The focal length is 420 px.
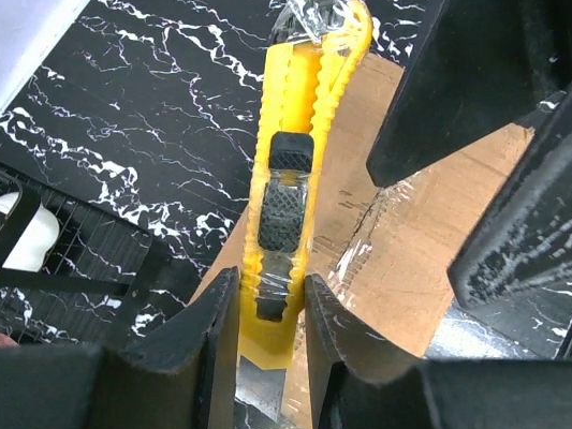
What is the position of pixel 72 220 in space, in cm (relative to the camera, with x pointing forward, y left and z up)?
(49.4, 25.5, -0.7)

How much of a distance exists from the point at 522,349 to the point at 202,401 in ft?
1.431

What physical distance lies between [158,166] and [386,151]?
15.49 inches

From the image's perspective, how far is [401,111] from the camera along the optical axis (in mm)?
152

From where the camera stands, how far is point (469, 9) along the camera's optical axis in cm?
13.8

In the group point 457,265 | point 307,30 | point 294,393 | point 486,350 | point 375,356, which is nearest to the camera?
point 375,356

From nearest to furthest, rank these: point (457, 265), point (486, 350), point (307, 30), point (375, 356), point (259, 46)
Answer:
point (375, 356) < point (457, 265) < point (307, 30) < point (486, 350) < point (259, 46)

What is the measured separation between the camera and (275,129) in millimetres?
139

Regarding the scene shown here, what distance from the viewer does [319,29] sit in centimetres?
13.3

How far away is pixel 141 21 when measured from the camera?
55.7cm

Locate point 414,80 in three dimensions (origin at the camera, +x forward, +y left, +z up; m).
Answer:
(0.147, -0.045, 0.047)

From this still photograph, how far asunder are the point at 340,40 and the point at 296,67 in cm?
1.6

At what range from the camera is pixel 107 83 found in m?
0.537

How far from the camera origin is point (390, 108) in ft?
0.507

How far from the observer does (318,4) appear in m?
0.132

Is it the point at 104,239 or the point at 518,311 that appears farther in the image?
the point at 104,239

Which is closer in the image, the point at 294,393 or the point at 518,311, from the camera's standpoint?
the point at 294,393

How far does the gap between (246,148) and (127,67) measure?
0.656 feet

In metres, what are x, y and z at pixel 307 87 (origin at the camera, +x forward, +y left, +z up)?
(0.138, -0.007, 0.042)

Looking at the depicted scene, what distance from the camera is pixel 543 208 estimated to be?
0.281 feet

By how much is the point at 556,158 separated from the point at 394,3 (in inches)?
20.49

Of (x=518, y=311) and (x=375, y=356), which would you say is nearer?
(x=375, y=356)

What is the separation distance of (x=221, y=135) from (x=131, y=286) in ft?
0.683
